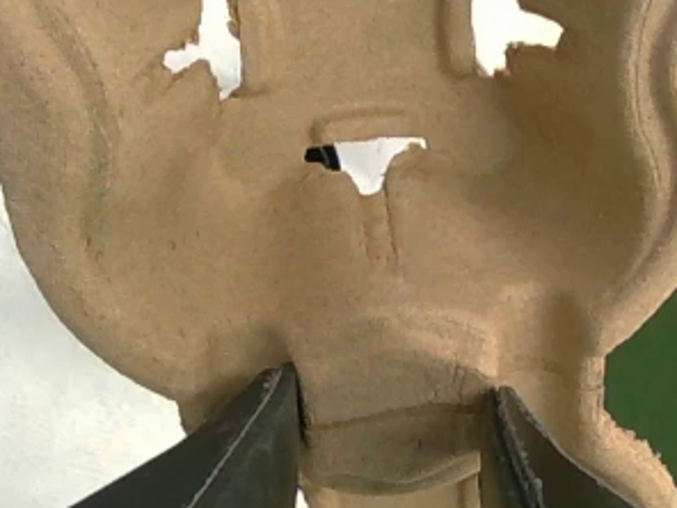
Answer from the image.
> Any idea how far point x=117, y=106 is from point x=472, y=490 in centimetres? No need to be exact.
Around 9 cm.
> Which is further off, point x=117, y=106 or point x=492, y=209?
Point x=492, y=209.
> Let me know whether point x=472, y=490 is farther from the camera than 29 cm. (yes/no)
No.
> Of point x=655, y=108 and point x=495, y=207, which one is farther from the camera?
Point x=495, y=207.
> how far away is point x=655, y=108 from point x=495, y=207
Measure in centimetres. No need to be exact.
Around 4 cm.
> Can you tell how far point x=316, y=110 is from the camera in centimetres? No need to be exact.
Around 16 cm.
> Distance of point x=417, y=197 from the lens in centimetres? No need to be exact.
Around 16 cm.
